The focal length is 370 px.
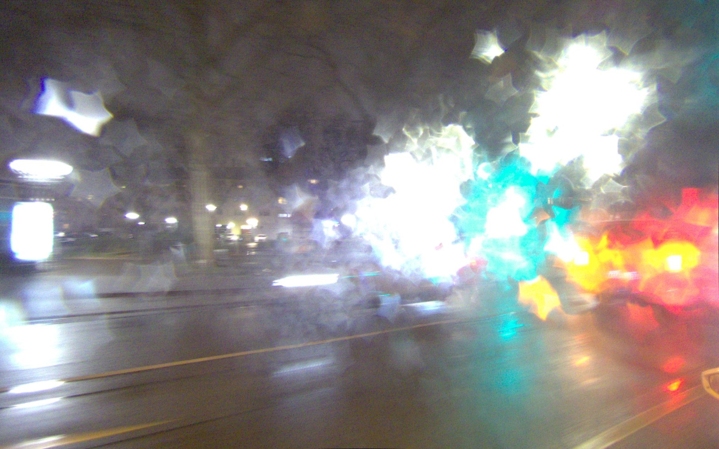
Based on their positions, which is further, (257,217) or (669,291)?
(257,217)

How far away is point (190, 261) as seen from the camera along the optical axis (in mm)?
14698

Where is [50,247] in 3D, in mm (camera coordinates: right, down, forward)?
(-11139, 699, 13163)

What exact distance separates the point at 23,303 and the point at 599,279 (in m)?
12.2

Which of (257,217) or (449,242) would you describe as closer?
(449,242)

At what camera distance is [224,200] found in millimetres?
78095

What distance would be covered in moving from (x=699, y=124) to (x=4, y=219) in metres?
78.1

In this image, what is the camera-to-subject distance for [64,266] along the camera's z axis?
1305 cm

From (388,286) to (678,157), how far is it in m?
68.1

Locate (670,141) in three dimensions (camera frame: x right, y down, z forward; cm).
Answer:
(4651, -1245, 5567)

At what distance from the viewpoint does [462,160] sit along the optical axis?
25.4 metres

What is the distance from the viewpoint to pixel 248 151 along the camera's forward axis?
18482mm

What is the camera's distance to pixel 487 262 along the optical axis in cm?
1738

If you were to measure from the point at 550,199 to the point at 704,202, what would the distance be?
22.6 m

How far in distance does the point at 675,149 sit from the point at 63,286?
7224 centimetres

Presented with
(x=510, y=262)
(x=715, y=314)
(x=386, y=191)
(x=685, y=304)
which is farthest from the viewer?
(x=386, y=191)

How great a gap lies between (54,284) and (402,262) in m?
9.45

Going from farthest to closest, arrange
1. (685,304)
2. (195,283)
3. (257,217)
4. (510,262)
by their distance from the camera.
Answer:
(257,217)
(510,262)
(195,283)
(685,304)

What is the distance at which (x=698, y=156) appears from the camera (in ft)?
184

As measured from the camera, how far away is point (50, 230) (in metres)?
13.2

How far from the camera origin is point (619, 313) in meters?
6.94

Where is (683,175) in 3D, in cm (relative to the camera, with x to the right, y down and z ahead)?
(4786, -747, 5498)

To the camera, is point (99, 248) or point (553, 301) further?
point (99, 248)
